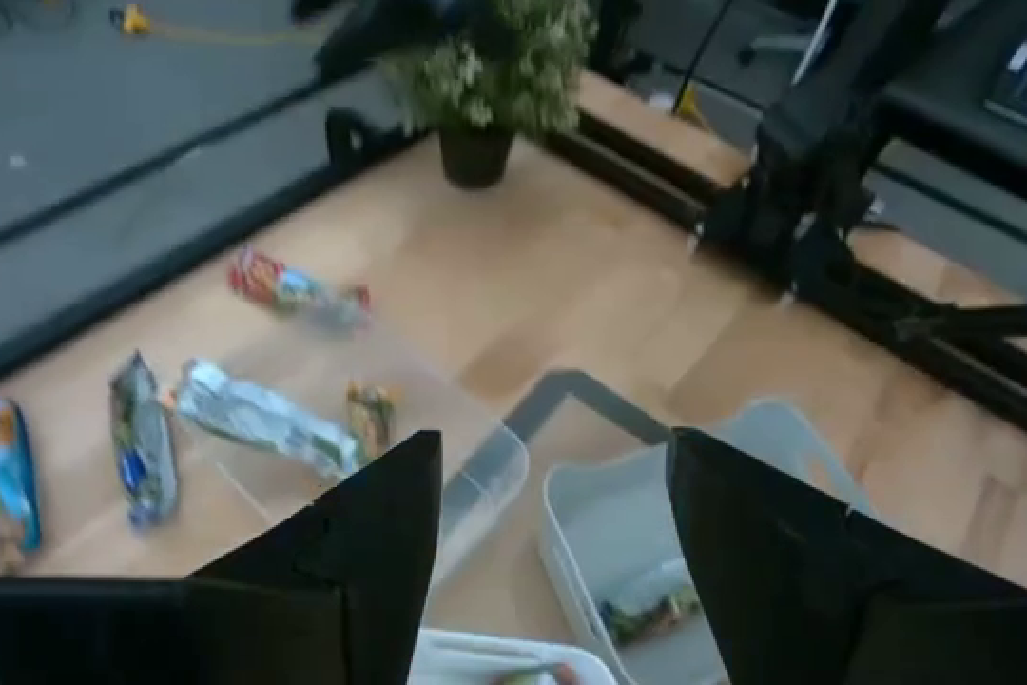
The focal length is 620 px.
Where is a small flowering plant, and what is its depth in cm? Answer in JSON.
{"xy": [466, 92], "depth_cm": 51.2}
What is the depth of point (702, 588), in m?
0.089
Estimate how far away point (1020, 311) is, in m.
0.489
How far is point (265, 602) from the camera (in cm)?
4.3
